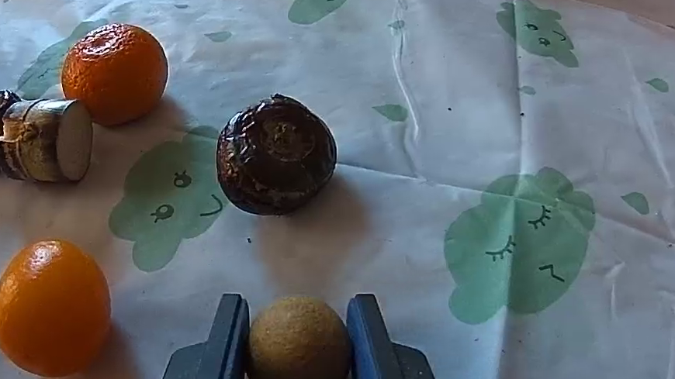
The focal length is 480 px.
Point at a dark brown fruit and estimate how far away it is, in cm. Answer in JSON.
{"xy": [277, 152], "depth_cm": 14.7}
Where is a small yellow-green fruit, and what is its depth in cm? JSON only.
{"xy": [298, 341], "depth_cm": 10.1}
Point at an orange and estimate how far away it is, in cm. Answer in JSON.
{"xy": [53, 299], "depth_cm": 10.7}
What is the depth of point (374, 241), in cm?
14.6
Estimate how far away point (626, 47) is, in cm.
21.5
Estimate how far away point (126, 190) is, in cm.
16.9
